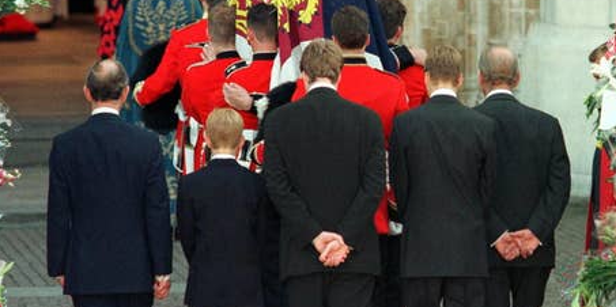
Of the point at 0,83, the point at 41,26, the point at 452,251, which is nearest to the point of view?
the point at 452,251

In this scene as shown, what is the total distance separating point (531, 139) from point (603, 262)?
99cm

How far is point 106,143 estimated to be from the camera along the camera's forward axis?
17046mm

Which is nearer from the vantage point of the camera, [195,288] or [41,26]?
[195,288]

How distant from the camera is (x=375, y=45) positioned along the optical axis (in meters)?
19.3

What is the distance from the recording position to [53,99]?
40468 millimetres

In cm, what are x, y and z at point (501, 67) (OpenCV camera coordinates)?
(87, -39, 1783)

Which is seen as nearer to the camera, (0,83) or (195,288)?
(195,288)

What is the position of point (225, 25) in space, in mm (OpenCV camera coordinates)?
(-422, -653, 20113)

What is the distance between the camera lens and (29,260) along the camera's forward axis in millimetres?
26227

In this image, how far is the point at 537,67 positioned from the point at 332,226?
1361 cm

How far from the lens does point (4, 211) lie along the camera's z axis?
29634 mm

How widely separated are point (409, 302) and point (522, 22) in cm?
1429

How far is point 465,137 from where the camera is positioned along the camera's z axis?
17.1 metres

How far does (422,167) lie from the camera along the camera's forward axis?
1709cm

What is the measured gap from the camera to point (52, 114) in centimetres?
3772

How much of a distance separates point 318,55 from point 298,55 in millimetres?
2347

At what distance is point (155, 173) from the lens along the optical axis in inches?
672

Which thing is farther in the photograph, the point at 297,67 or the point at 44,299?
the point at 44,299

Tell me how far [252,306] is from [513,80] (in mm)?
1641

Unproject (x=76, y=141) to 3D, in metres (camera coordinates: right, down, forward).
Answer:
(-1.00, -0.05, 17.08)

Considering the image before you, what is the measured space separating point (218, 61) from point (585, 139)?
10.1 meters

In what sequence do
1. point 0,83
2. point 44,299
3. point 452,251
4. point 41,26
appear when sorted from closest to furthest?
1. point 452,251
2. point 44,299
3. point 0,83
4. point 41,26
